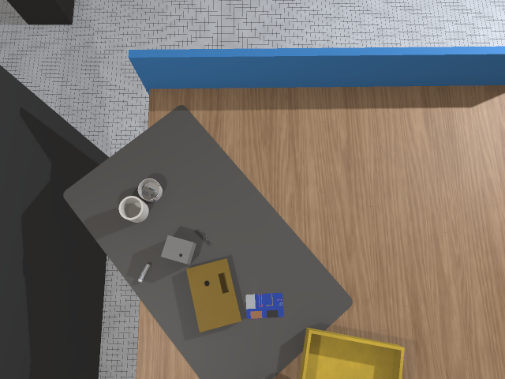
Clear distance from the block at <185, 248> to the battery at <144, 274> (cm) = 3.7 cm
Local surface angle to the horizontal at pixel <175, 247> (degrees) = 0°
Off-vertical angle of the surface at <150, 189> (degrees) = 90°
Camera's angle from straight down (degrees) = 13°
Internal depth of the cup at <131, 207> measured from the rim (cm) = 5.2 cm
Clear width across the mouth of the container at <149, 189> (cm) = 5.1 cm
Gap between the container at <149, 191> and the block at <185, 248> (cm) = 9.7 cm
